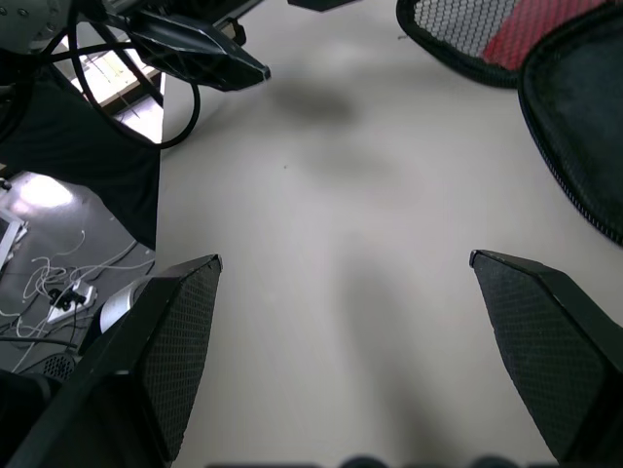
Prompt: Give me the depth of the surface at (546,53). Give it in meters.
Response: 0.169 m

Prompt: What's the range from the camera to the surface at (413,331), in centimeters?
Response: 14.1 cm

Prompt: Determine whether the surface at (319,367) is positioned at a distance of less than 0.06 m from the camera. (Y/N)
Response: N

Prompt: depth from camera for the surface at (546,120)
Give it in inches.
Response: 6.2 in

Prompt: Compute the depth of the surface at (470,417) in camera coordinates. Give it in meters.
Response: 0.118 m

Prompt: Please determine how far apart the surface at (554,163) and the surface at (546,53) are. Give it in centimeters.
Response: 5.9 cm

